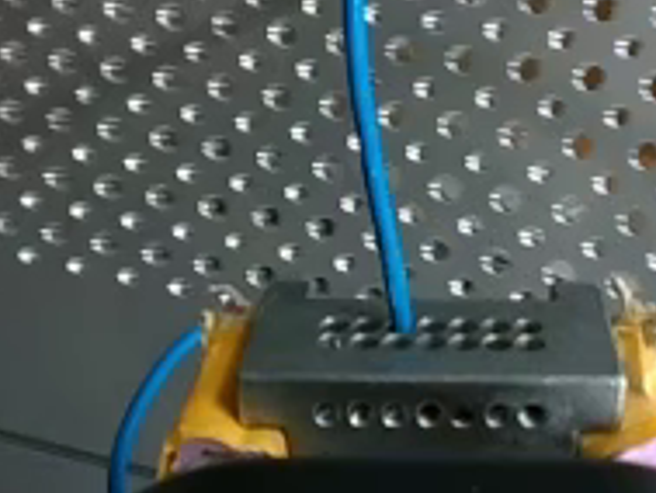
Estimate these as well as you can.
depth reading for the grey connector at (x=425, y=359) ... 11.7 centimeters
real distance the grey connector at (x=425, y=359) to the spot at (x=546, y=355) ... 1.4 centimeters
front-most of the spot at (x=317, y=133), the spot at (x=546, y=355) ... the spot at (x=546, y=355)
